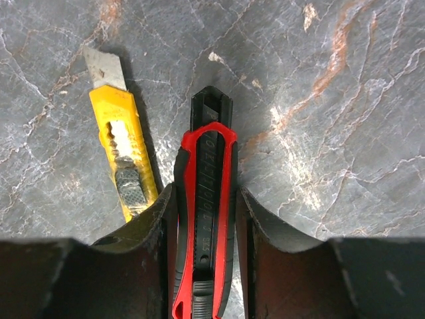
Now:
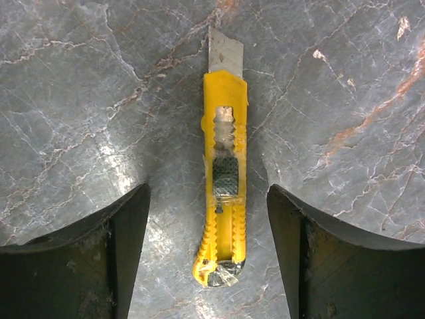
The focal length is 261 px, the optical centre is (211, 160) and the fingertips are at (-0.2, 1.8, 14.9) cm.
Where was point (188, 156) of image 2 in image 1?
[102, 166]
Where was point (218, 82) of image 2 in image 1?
[103, 98]
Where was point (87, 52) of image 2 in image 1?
out of view
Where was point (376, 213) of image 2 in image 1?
[307, 221]
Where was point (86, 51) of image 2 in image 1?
out of view
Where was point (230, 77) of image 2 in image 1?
[113, 91]
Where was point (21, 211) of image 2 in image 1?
out of view
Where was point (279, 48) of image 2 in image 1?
[171, 55]
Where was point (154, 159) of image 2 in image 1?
[73, 170]
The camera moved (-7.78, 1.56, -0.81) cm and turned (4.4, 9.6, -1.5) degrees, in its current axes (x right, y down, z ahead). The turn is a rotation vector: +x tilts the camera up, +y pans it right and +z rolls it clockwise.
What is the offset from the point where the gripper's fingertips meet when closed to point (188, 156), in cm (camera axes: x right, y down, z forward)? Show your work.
In image 1: (102, 166)
Lens distortion: small
Without the rotation = (102, 166) rotated by (-4.4, -9.6, 1.5) degrees = (45, 184)
Parallax in x = 45 - 188 = -143 px
Pixels from centre = 45 - 211 = -166 px
Depth = (focal length · move right - pixels from centre · move ahead) / parallax = (261 · (-7.78) - (-166) · (-0.81)) / (-143) = (-2030.58 - 134.46) / (-143) = -2165.04 / (-143) = 15.1 cm
Right of the camera = (x - centre x) · depth / focal length = (188 - 211) · 15.1 / 261 = -1.3 cm
Down from the camera = (y - centre y) · depth / focal length = (156 - 160) · 15.1 / 261 = -0.2 cm
Offset = (right, down, depth) - fingertips = (-1.3, -0.2, 15.1) - (-0.2, 1.8, 14.9) = (-1.1, -2.0, 0.2) cm
Between the fingers? no
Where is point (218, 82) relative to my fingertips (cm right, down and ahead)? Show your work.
In image 1: (103, 98)
Lens distortion: small
Without the rotation = (103, 98) rotated by (-4.4, -9.6, 1.5) degrees = (51, 111)
Parallax in x = 51 - 218 = -167 px
Pixels from centre = 51 - 211 = -160 px
Depth = (focal length · move right - pixels from centre · move ahead) / parallax = (261 · (-7.78) - (-160) · (-0.81)) / (-167) = (-2030.58 - 129.6) / (-167) = -2160.18 / (-167) = 12.9 cm
Right of the camera = (x - centre x) · depth / focal length = (218 - 211) · 12.9 / 261 = 0.3 cm
Down from the camera = (y - centre y) · depth / focal length = (82 - 160) · 12.9 / 261 = -3.9 cm
Offset = (right, down, depth) - fingertips = (0.3, -3.9, 12.9) - (-0.2, 1.8, 14.9) = (0.5, -5.7, -2.0) cm
Between the fingers? no
